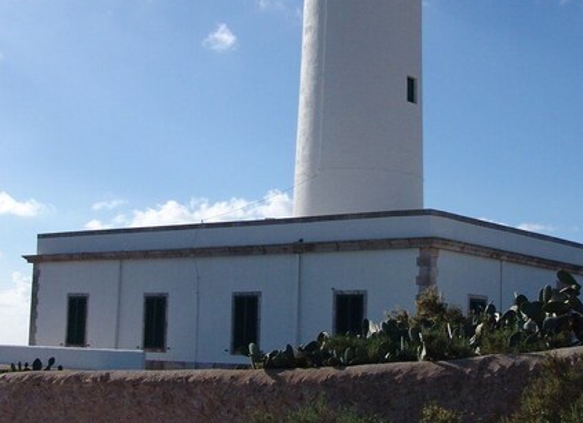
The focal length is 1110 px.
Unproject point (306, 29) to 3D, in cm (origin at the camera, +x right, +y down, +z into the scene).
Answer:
(34, -407, 2460)

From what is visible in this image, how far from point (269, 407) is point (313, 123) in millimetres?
13444

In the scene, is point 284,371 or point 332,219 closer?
point 284,371

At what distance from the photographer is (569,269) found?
2312 centimetres

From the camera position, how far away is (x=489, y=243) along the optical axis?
2133cm

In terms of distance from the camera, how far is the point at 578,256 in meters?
23.7

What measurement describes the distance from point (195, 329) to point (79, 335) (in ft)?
11.8

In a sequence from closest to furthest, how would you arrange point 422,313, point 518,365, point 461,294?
point 518,365 → point 422,313 → point 461,294

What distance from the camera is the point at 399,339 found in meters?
11.4

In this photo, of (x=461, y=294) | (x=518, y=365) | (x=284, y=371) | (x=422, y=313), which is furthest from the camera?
(x=461, y=294)

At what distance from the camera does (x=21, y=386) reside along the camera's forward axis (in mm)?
13309

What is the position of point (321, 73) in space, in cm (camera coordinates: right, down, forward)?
(66, -298, 2381)

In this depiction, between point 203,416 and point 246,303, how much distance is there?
34.5 feet

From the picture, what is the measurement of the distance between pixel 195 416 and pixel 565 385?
4579mm

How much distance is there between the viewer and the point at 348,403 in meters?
10.4

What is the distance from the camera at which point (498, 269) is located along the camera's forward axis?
21.5 meters

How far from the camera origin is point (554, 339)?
33.8 feet

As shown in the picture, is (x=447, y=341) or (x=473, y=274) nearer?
(x=447, y=341)

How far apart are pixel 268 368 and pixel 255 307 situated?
34.3 feet

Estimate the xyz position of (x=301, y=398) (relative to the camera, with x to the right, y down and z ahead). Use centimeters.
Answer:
(9, 179, 1069)

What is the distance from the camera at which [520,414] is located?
8359 mm

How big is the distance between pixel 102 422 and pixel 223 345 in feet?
32.0

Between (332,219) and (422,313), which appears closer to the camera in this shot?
(422,313)
